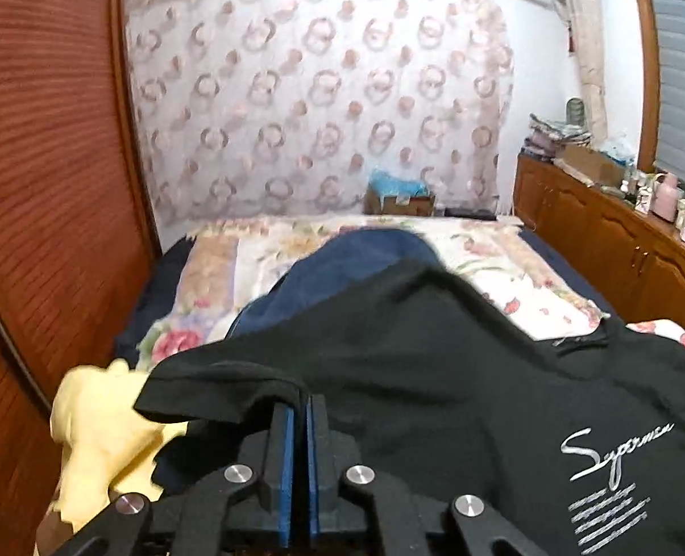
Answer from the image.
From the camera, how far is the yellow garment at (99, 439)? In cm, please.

Roughly 24.9 centimeters.

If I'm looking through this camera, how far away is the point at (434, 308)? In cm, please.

Roughly 22.2 centimeters.

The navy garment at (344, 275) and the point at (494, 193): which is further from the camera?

The point at (494, 193).

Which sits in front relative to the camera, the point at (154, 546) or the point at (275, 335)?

The point at (154, 546).

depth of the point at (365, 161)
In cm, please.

Roughly 183.2 centimeters.

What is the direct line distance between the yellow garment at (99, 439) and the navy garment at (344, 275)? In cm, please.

Roughly 27.5 centimeters.

